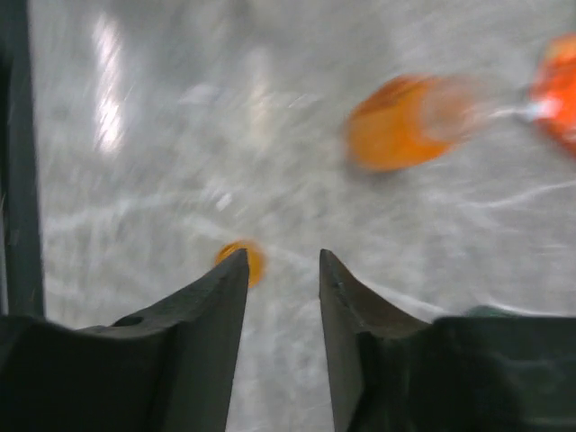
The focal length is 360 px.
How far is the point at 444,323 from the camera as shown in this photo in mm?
34

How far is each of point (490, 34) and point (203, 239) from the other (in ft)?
1.07

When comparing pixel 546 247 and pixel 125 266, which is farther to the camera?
pixel 546 247

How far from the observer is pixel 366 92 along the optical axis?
1.011 feet

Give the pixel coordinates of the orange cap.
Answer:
[256, 264]

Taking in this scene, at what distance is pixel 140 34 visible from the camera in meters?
0.26

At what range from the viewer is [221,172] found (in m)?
0.28

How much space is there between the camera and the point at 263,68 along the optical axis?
0.939ft

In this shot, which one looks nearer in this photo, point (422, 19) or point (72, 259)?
point (72, 259)

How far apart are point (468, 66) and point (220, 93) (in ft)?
0.76

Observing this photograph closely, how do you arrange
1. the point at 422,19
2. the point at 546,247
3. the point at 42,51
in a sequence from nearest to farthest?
the point at 42,51 → the point at 422,19 → the point at 546,247

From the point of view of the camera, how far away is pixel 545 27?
0.35m

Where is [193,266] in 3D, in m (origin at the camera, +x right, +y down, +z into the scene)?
(-0.080, 0.042, 0.282)

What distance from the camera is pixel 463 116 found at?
21.0 centimetres

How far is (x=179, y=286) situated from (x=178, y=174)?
0.291 feet

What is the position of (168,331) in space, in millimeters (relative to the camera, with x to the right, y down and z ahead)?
(-23, 22, 65)

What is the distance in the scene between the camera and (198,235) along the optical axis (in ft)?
0.92
